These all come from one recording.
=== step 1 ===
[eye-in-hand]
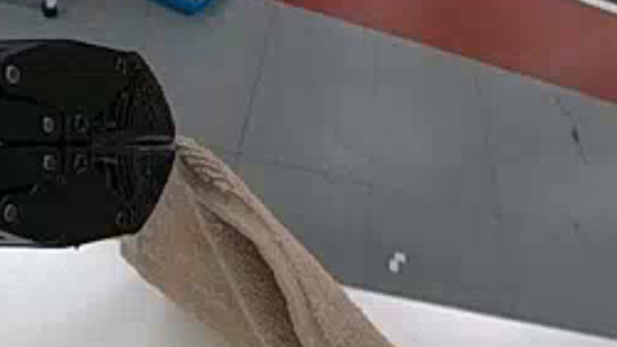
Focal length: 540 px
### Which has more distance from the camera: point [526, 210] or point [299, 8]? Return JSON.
{"answer": "point [299, 8]"}

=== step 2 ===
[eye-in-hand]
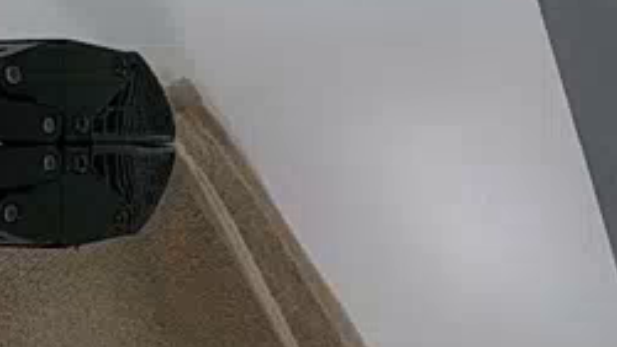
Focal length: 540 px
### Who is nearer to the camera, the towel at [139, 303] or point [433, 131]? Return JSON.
{"answer": "towel at [139, 303]"}

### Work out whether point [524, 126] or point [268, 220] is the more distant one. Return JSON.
{"answer": "point [524, 126]"}

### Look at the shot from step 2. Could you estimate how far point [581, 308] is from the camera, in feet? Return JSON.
{"answer_ft": 1.4}

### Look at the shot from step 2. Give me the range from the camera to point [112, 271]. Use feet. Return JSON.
{"answer_ft": 0.8}

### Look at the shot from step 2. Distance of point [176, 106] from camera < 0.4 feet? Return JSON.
{"answer": false}

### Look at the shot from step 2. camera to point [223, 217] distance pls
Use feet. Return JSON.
{"answer_ft": 0.9}

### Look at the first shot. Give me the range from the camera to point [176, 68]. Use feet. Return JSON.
{"answer_ft": 5.5}

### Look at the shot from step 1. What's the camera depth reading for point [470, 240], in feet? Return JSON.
{"answer_ft": 5.1}

